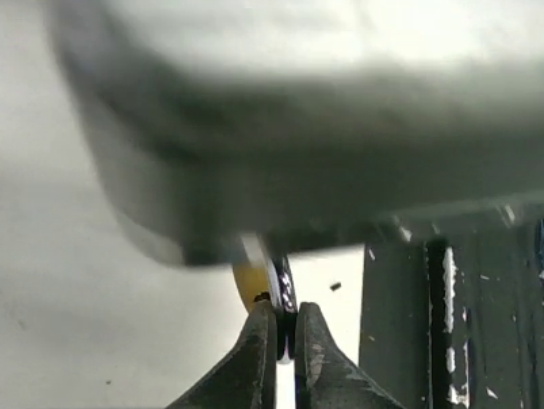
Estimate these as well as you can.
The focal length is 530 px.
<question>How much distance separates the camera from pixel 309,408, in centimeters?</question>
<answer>Looks like 7.7 cm.</answer>
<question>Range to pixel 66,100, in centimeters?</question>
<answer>The depth is 27.7 cm.</answer>
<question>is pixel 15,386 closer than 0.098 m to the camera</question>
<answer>No.</answer>
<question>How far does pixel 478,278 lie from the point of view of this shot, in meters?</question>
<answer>It's roughly 0.275 m from the lens.</answer>
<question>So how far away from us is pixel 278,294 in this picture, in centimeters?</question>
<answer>Roughly 13.8 cm.</answer>
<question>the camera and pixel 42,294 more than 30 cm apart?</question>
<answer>No.</answer>
